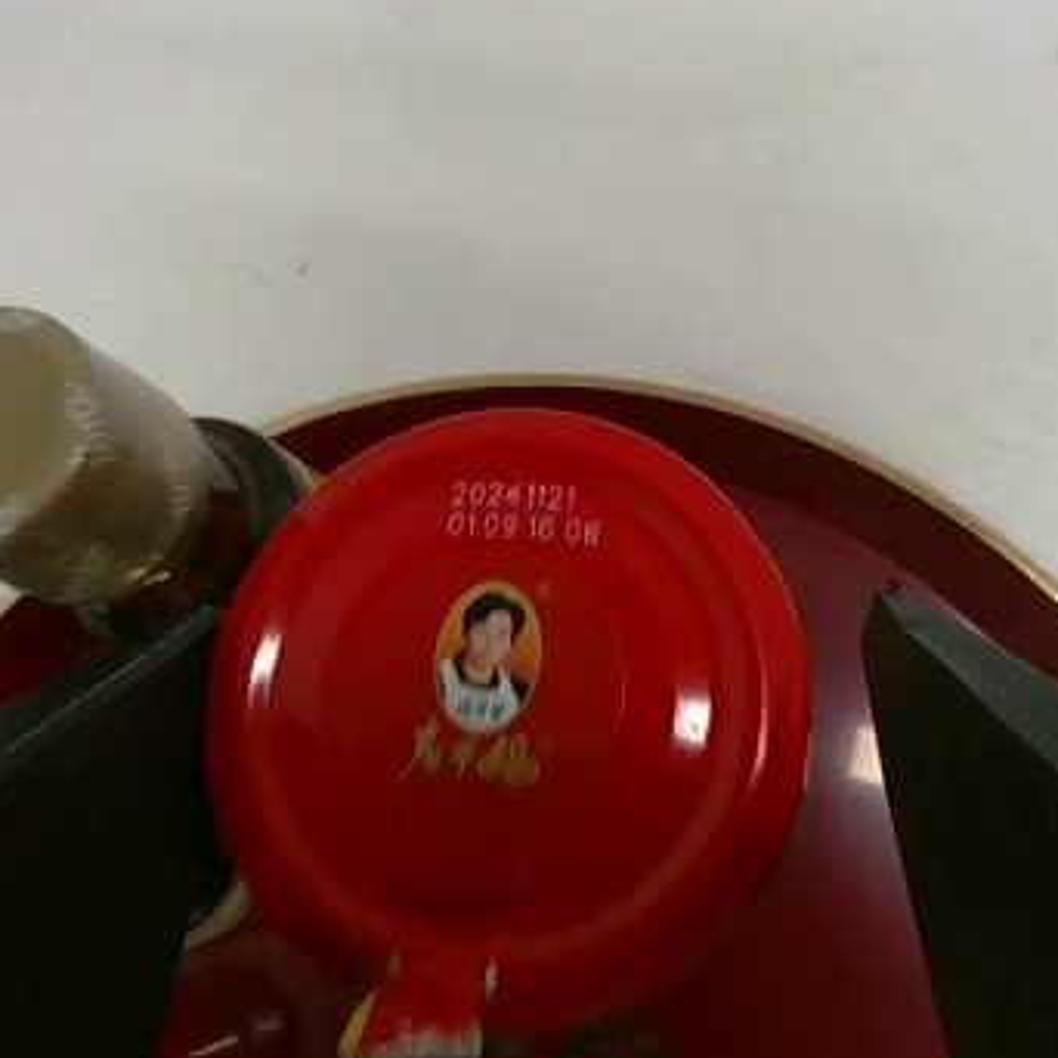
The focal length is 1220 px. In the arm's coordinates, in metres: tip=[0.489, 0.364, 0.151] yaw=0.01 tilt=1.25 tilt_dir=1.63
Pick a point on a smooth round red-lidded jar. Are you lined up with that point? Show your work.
Smooth round red-lidded jar: pixel (511, 706)
Going straight down, the gripper lands at: (549, 629)
Error right in the picture ≈ 0.000 m
Error up in the picture ≈ -0.013 m
Picture right, in the arm's axes = (cos(yaw), sin(yaw)) = (cos(0.01), sin(0.01)) = (1.000, 0.010)
Picture up, in the arm's axes = (-sin(yaw), cos(yaw)) = (-0.010, 1.000)
Move = error right × picture right + error up × picture up = 0.000 × (1.000, 0.010) + (-0.013) × (-0.010, 1.000) = (0.000, -0.013) m
New position = tip + move = (0.489, 0.364) + (0.000, -0.013) = (0.489, 0.351) m
Distance to move = √(0.000² + (-0.013)²) = 0.013 m
Lined up (within 0.02 m)? 0.013 < 0.02, so yes
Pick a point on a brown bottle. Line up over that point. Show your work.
Brown bottle: pixel (23, 459)
Going straight down, the gripper lands at: (549, 629)
Error right in the picture ≈ -0.049 m
Error up in the picture ≈ 0.011 m
Picture right, in the arm's axes = (cos(yaw), sin(yaw)) = (cos(0.01), sin(0.01)) = (1.000, 0.010)
Picture up, in the arm's axes = (-sin(yaw), cos(yaw)) = (-0.010, 1.000)
Move = error right × picture right + error up × picture up = -0.049 × (1.000, 0.010) + 0.011 × (-0.010, 1.000) = (-0.049, 0.011) m
New position = tip + move = (0.489, 0.364) + (-0.049, 0.011) = (0.440, 0.375) m
Distance to move = √((-0.049)² + 0.011²) = 0.050 m
Lined up to begin with (within 0.02 m)? 0.050 ≥ 0.02, so no
